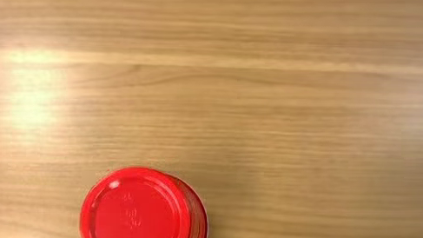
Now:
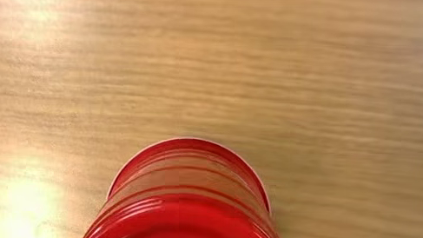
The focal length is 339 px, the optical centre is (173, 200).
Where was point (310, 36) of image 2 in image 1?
[217, 107]
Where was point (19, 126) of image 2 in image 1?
[42, 173]
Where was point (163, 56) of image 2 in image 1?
[132, 124]
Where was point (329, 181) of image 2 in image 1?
[242, 191]
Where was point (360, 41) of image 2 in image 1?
[247, 108]
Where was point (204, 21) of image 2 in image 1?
[155, 104]
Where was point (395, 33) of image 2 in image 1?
[266, 103]
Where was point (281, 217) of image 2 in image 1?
[216, 217]
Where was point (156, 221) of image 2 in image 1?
[125, 177]
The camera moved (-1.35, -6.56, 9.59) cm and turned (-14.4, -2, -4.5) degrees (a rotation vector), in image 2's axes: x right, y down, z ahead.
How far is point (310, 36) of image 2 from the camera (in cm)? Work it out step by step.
Match in image 1: (217, 107)
Lens distortion: small
Corrected for the turn = (217, 107) rotated by (14.4, 2, 4.5) degrees = (246, 10)
Parallax in x = 246 − 310 = -64 px
Pixels from centre = 246 − 173 = 73 px
Depth = (focal length × move right − pixels from centre × move ahead) / parallax = (339 × (-1.35) − 73 × 9.59) / (-64) = (-457.65 − 700.07) / (-64) = -1157.72 / (-64) = 18.1 cm
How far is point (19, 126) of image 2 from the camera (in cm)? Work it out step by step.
Match in image 1: (42, 173)
Lens distortion: small
Corrected for the turn = (42, 173) rotated by (14.4, 2, 4.5) degrees = (54, 74)
Parallax in y = 74 − 126 = -52 px
Pixels from centre = 74 − 200 = -126 px
Depth = (focal length × move down − pixels from centre × move ahead) / parallax = (339 × (-6.56) − (-126) × 9.59) / (-52) = (-2223.84 − (-1208.34)) / (-52) = -1015.5 / (-52) = 19.5 cm
